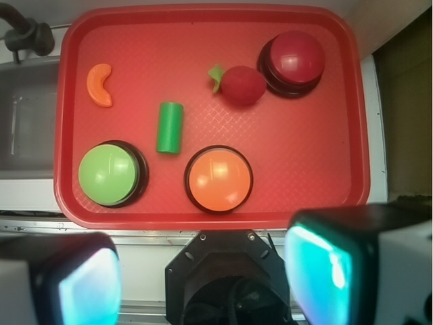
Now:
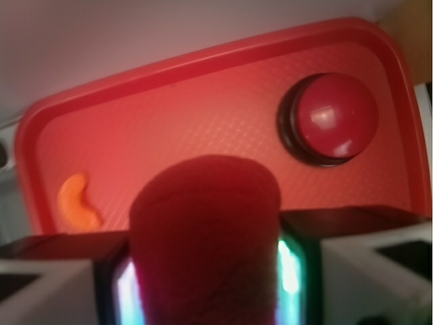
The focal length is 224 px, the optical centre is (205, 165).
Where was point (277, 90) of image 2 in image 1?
[264, 43]
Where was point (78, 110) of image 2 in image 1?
[121, 24]
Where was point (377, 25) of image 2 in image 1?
[341, 17]
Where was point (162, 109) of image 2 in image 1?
[181, 36]
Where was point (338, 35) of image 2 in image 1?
[312, 18]
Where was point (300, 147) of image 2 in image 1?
[270, 75]
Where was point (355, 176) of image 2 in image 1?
[308, 114]
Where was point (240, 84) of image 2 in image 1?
[239, 34]
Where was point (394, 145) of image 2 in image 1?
[341, 100]
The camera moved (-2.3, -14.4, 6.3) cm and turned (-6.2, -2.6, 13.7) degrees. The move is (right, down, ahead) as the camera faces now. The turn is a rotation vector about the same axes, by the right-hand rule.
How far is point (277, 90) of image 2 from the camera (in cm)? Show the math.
Match in image 1: (264, 43)
Lens distortion: small
Without the rotation = (264, 43) rotated by (6.2, 2.6, -13.7) degrees = (243, -5)
Disparity in y = -5 - 90 = -95 px
Pixels from centre = -5 - 165 = -170 px
Depth = (focal length * move down - pixels from centre * move ahead) / disparity = (224 * (-14.4) - (-170) * 6.3) / (-95) = (-3225.6 - (-1071)) / (-95) = -2154.6 / (-95) = 22.7 cm
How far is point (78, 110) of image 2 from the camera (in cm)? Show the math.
Match in image 1: (121, 24)
Lens distortion: too large to triangulate
Depth by eye ≈ 23.0 cm
